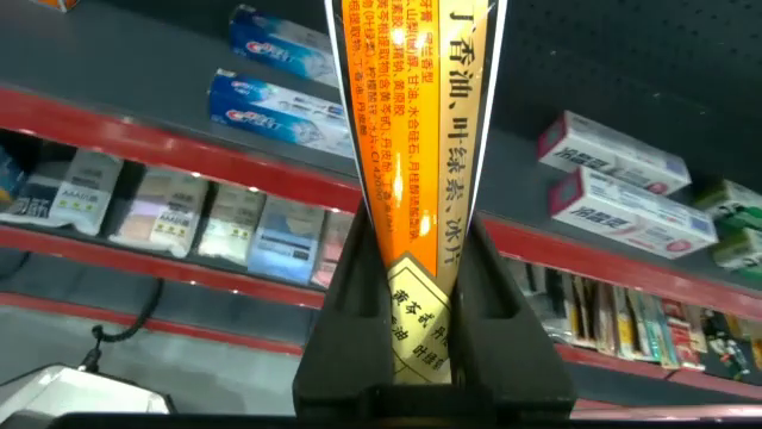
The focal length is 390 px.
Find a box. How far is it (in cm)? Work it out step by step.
Pixel: (599, 203)
Edges: (555, 187), (710, 244)
Apparent size = √((710 − 555)² + (244 − 187)²) = 165 px
Real size ≈ 19.6 cm
Depth = focal length × real size / apparent size = 390 × 19.6 / 165 = 46.3 cm
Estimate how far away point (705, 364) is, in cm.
99.7
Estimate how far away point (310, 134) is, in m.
0.399
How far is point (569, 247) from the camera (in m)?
0.472
